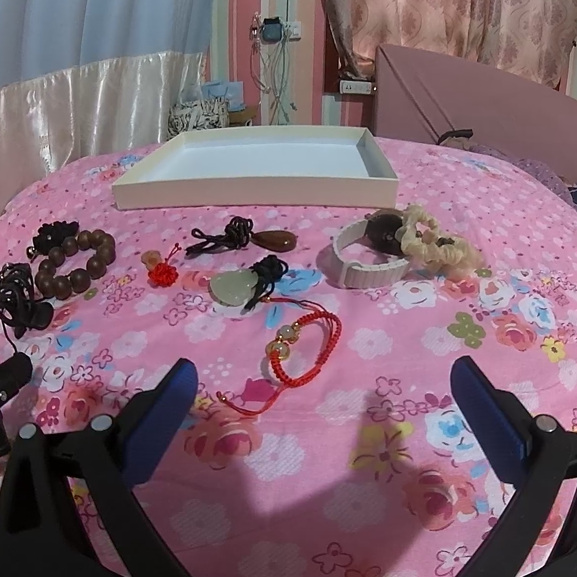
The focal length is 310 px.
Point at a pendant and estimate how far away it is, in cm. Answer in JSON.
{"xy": [231, 288], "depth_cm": 21.0}
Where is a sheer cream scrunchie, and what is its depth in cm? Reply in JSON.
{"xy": [447, 255], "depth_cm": 22.1}
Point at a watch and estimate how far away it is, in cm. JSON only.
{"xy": [356, 275], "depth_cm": 21.3}
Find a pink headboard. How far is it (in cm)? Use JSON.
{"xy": [427, 93], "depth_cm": 115.2}
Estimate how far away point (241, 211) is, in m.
0.307
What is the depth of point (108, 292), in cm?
20.1
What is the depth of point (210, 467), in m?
0.114
